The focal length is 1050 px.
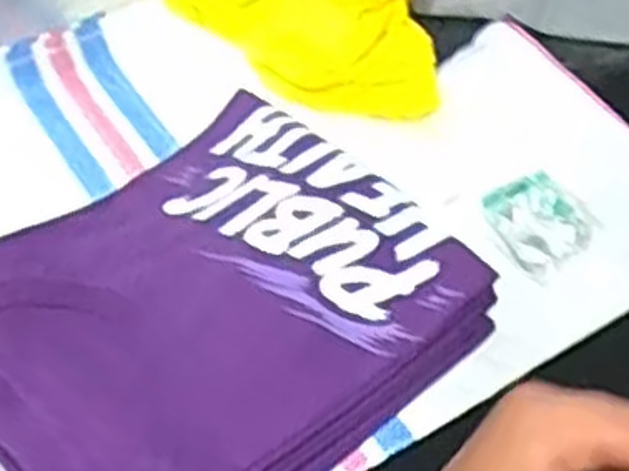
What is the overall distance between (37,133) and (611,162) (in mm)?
531

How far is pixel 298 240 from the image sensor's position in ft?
2.523

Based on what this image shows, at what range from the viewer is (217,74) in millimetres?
1054

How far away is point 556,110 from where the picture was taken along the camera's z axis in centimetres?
91.9

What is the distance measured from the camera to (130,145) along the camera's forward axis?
1.048 m

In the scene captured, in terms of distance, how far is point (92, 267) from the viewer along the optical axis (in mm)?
758

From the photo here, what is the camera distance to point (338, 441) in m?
0.714

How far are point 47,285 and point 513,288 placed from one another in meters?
0.350

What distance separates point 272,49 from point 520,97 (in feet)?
0.745

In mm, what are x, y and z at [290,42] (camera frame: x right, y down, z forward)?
(-21, -173, 958)

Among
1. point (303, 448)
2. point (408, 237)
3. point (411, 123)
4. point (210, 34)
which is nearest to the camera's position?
point (303, 448)

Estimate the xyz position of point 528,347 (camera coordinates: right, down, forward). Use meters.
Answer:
(0.164, 0.086, 0.792)

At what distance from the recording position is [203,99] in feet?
3.465

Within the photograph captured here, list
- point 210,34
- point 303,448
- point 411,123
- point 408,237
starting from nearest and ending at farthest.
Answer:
point 303,448 < point 408,237 < point 411,123 < point 210,34

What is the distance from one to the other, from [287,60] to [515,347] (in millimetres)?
343

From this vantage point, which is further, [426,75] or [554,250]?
[426,75]

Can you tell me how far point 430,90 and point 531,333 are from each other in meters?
0.262

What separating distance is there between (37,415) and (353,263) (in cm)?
24.0

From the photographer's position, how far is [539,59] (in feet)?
3.121

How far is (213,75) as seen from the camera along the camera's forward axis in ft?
3.456

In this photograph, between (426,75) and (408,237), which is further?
(426,75)

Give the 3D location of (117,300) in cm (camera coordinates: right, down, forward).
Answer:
(-13.7, 4.6, 74.6)
